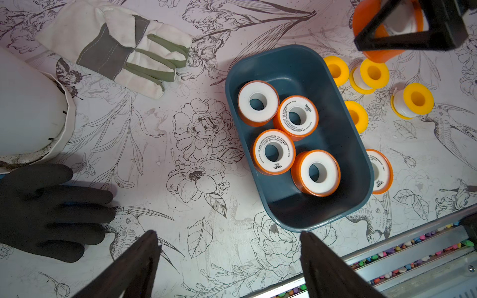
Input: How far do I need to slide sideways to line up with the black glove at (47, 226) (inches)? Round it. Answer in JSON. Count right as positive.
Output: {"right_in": -10}
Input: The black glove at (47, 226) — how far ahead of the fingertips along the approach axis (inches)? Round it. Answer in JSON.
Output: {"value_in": 4}
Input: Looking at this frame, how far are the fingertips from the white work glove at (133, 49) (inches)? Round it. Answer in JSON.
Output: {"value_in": 14}
